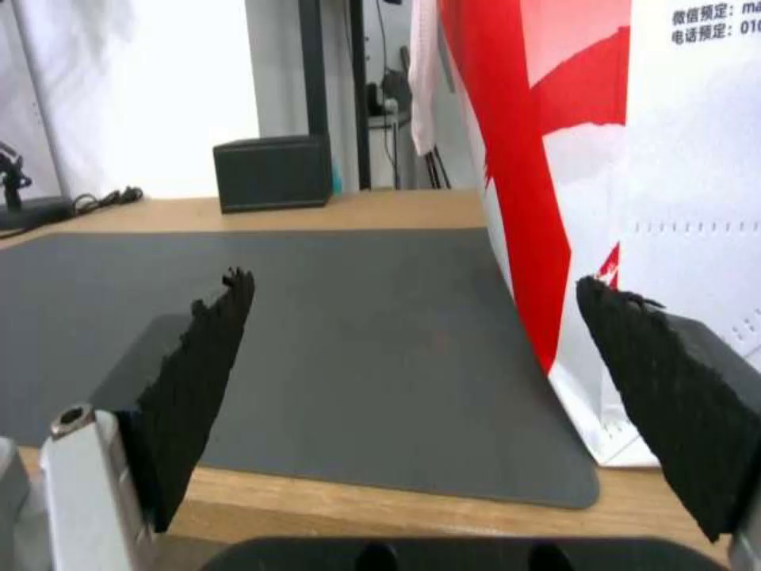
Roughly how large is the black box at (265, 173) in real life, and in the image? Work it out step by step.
Physical size ≈ 21.4 cm
Opposite edges: (217, 177), (330, 169)
Apparent size = √((330 − 217)² + (177 − 169)²) = 113 px
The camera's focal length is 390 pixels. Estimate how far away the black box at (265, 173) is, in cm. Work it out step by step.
Distance = focal length × physical size ÷ apparent size = 390 × 21.4 ÷ 113 = 73.9 cm
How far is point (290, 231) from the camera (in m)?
0.615
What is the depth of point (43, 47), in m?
0.884
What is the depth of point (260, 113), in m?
0.859
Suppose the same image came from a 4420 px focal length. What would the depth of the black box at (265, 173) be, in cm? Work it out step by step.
Distance = focal length × physical size ÷ apparent size = 4420 × 21.4 ÷ 113 = 837.1 cm
